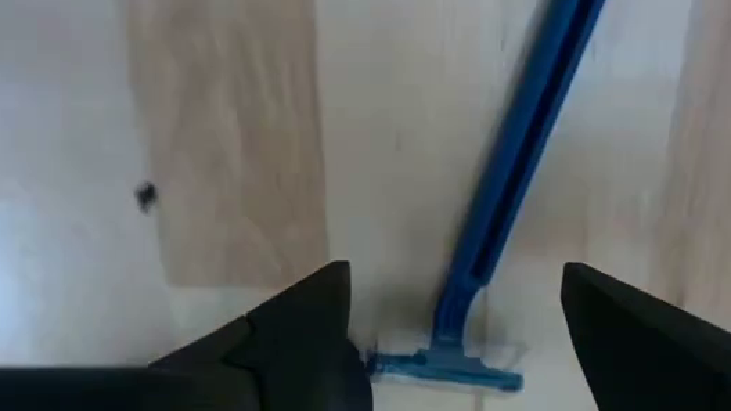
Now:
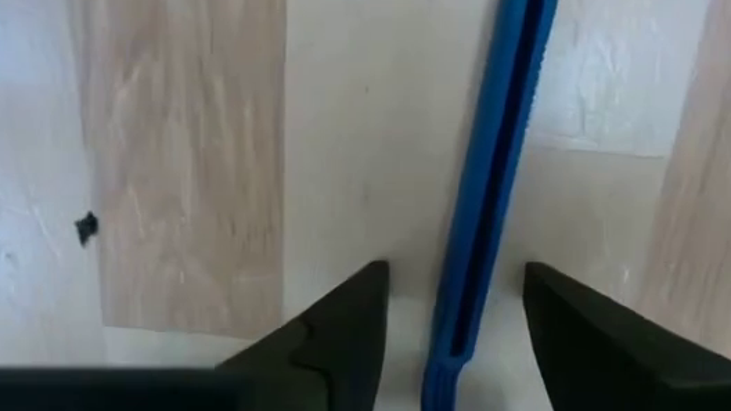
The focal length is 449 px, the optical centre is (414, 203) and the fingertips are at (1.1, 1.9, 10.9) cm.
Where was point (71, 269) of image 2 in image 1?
[134, 235]
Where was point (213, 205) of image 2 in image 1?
[259, 168]
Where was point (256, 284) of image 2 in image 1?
[302, 238]
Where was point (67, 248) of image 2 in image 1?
[129, 217]
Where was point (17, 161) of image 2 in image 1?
[86, 145]
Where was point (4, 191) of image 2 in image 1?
[71, 174]
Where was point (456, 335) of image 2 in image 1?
[478, 257]
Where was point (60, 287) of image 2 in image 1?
[127, 252]
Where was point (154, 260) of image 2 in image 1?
[209, 223]
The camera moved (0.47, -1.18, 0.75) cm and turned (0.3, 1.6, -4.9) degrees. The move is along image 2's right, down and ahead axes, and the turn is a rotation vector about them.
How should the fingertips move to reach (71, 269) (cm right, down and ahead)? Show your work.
In image 1: (134, 235)
Lens distortion: small
Corrected for the turn = (134, 235) rotated by (-0.3, -1.6, 4.9) degrees = (114, 213)
Parallax in y = 213 − 269 = -56 px
Pixels from centre = 213 − 203 = 10 px
Depth = (focal length × move down − pixels from centre × move ahead) / parallax = (449 × (-1.18) − 10 × 0.75) / (-56) = (-529.82 − 7.5) / (-56) = -537.32 / (-56) = 9.6 cm
Right of the camera = (x − centre x) × depth / focal length = (71 − 414) × 9.6 / 449 = -7.3 cm
Down from the camera = (y − centre y) × depth / focal length = (269 − 203) × 9.6 / 449 = 1.4 cm
Offset = (right, down, depth) − fingertips = (-7.3, 1.4, 9.6) − (1.1, 1.9, 10.9) = (-8.4, -0.5, -1.3) cm
Between the fingers? no
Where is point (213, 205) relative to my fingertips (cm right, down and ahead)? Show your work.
In image 1: (259, 168)
Lens distortion: small
Corrected for the turn = (259, 168) rotated by (-0.3, -1.6, 4.9) degrees = (248, 156)
Parallax in y = 156 − 205 = -49 px
Pixels from centre = 156 − 203 = -47 px
Depth = (focal length × move down − pixels from centre × move ahead) / parallax = (449 × (-1.18) − (-47) × 0.75) / (-49) = (-529.82 − (-35.25)) / (-49) = -494.57 / (-49) = 10.1 cm
Right of the camera = (x − centre x) × depth / focal length = (213 − 414) × 10.1 / 449 = -4.5 cm
Down from the camera = (y − centre y) × depth / focal length = (205 − 203) × 10.1 / 449 = 0.0 cm
Offset = (right, down, depth) − fingertips = (-4.5, 0.0, 10.1) − (1.1, 1.9, 10.9) = (-5.6, -1.9, -0.8) cm
Between the fingers? no
